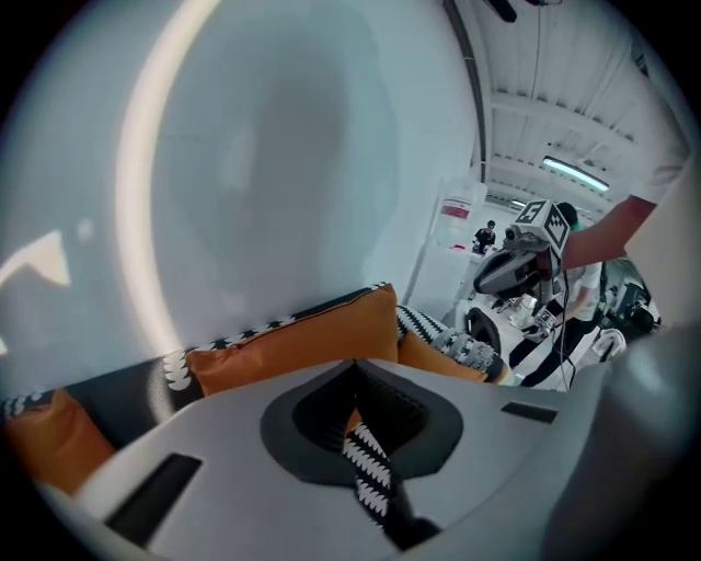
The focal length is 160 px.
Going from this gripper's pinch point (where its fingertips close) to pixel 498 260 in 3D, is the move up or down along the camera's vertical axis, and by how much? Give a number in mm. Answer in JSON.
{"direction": "up", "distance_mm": 89}

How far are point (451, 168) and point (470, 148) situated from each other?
97.4 cm

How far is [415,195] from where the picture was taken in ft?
2.380

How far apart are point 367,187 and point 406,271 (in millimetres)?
658

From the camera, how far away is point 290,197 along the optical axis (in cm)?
30.8

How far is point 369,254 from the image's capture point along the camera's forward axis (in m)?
0.616

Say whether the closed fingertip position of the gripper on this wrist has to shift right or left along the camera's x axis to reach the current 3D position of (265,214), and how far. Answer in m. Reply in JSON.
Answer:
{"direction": "left", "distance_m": 0.175}

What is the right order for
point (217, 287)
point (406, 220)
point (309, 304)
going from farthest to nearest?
point (406, 220) → point (309, 304) → point (217, 287)

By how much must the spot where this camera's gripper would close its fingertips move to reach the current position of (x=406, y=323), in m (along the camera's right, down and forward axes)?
(0.239, 0.140, 0.606)

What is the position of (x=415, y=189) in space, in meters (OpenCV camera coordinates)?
(0.302, -0.440, 0.701)

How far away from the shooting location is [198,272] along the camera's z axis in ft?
0.746

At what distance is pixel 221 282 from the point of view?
266 millimetres

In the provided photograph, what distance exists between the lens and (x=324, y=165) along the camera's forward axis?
330 millimetres

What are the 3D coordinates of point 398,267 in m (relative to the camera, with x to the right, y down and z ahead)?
(0.249, -0.072, 0.876)

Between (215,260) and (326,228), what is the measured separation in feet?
0.871

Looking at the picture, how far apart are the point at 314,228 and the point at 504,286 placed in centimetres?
39.4

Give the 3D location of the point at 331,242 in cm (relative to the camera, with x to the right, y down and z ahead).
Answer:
(-5.8, -10.6, 44.6)

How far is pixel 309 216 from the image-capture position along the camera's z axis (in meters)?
0.361

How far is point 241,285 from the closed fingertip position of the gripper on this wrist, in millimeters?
304

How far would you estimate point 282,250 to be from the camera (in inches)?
13.52

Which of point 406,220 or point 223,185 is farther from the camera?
point 406,220

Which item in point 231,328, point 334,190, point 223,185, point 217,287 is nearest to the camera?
point 223,185

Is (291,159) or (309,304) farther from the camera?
(309,304)

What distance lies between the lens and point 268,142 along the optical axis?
226mm

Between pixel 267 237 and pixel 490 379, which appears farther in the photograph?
pixel 490 379

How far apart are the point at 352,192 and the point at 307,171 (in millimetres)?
152

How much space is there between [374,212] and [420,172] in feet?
1.317
